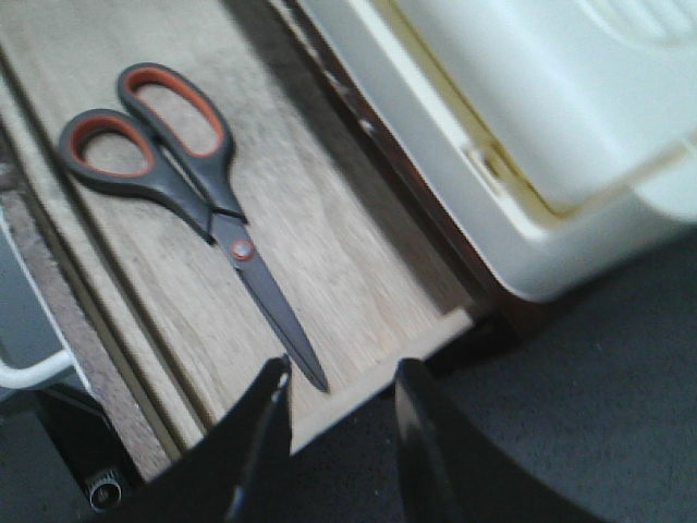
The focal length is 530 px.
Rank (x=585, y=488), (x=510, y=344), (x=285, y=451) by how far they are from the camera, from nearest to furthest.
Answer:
(x=285, y=451) → (x=510, y=344) → (x=585, y=488)

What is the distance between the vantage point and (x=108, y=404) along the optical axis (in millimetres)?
178

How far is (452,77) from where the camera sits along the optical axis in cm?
17.1

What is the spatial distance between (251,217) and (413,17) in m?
0.142

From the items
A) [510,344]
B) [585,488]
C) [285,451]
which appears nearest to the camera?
[285,451]

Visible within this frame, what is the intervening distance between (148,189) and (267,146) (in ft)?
0.222

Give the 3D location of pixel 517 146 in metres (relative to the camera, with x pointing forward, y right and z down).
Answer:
(0.159, 0.049, -0.031)

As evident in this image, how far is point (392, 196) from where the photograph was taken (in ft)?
0.963

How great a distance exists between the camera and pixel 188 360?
244 mm

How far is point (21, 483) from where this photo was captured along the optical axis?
0.803 m

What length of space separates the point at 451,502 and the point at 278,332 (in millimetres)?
191

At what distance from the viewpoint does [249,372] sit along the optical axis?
246mm

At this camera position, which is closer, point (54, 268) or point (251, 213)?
point (54, 268)

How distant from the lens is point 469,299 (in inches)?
8.97

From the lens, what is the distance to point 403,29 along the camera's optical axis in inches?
7.01

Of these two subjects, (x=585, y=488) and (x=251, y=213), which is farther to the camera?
(x=585, y=488)

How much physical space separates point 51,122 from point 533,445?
1.208 feet

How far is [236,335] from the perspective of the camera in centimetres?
25.2

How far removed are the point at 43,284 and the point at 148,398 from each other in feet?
0.179

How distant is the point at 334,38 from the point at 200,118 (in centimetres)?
11.6

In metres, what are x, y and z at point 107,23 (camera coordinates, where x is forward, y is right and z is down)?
(0.304, -0.139, -0.128)

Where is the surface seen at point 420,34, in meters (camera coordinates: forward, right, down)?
(0.173, 0.022, -0.069)

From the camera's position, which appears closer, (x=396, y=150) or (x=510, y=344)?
(x=396, y=150)
